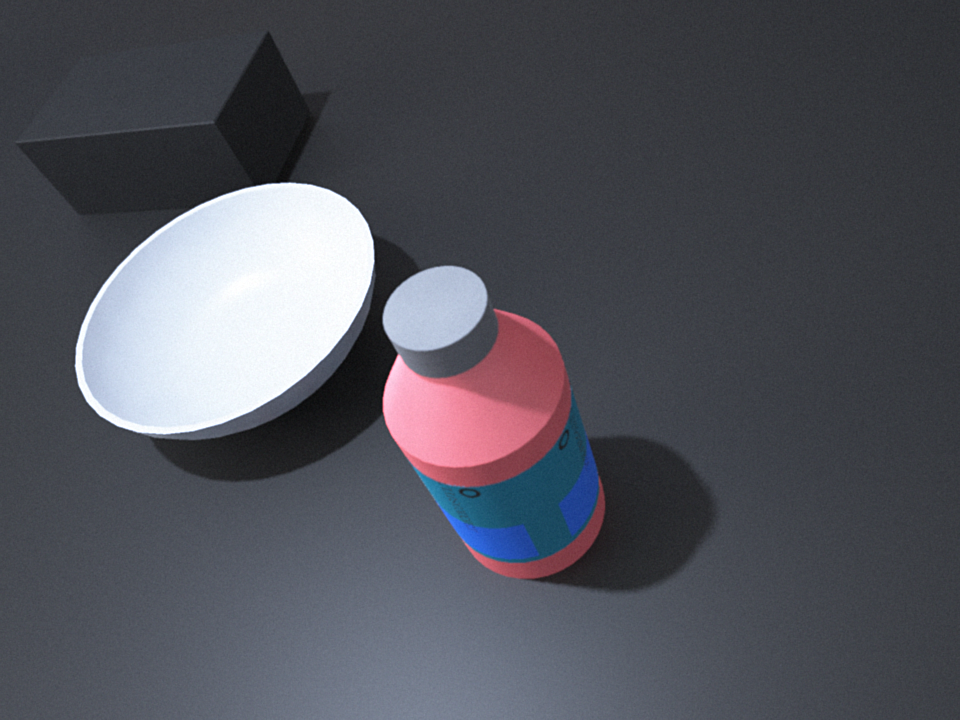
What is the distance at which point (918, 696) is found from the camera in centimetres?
24.5

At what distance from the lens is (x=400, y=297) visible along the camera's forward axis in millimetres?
227

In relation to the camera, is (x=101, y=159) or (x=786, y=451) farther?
(x=101, y=159)

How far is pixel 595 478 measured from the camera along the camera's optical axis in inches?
11.42

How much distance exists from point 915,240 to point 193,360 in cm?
34.3

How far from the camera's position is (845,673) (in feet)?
0.833

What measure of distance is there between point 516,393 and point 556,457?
31 millimetres

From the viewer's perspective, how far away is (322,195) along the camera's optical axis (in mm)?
403

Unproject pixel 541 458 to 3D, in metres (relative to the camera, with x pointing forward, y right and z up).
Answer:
(0.243, 0.019, -0.030)

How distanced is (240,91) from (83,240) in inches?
5.85

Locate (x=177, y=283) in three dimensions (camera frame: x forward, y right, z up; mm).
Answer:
(426, -160, 40)

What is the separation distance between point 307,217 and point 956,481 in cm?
31.2

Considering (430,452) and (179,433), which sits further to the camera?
(179,433)

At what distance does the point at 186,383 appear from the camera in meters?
0.402

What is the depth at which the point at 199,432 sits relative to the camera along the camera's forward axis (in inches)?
13.11

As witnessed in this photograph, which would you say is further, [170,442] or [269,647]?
[170,442]

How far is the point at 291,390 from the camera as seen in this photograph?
333 mm
